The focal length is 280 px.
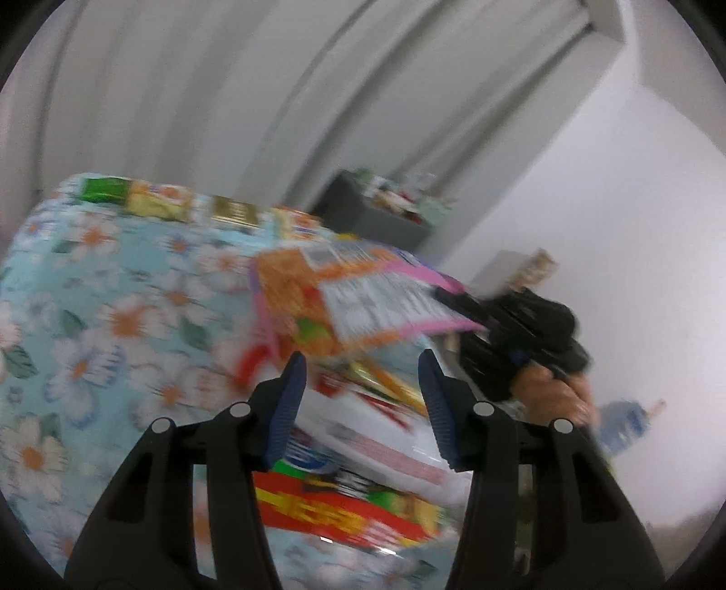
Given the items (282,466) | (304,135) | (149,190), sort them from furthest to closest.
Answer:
(304,135)
(149,190)
(282,466)

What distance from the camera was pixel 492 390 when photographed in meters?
0.247

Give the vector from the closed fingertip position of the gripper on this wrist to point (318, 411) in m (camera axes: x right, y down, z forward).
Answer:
(-0.030, 0.047, 0.040)

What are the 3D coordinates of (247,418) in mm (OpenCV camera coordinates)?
(-35, 39, 72)

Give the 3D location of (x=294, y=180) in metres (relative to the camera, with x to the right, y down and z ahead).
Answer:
(-0.301, -0.468, 1.118)

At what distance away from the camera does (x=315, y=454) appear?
0.177 m

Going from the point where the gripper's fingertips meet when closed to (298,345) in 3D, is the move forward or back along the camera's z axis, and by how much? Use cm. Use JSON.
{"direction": "forward", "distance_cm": 5.8}

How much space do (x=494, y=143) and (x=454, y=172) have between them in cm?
32.2

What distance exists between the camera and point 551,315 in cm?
21.1

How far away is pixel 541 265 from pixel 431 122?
1.076 m

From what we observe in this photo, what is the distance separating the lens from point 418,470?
156 millimetres

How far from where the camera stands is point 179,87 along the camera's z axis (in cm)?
54.3

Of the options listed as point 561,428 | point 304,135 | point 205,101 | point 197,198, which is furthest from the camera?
point 304,135

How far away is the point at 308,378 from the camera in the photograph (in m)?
0.182

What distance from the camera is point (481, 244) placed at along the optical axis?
5.342 ft

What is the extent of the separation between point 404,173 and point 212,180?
1.022 m

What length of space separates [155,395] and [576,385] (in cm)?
34.8

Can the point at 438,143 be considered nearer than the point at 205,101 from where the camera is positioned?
No

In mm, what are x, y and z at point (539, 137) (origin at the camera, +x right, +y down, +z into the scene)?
(990, -852, 1166)

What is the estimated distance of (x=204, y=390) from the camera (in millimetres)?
178

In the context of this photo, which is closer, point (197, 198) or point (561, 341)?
point (561, 341)

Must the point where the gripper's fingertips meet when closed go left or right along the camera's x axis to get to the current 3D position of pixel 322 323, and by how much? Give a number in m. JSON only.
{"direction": "left", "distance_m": 0.030}

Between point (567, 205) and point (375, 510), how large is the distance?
2.102m

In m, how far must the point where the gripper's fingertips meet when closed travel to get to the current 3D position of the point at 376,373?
0.076

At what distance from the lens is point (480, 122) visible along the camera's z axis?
1.318 meters

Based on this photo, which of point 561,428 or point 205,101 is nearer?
point 561,428

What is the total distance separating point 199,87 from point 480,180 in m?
1.464
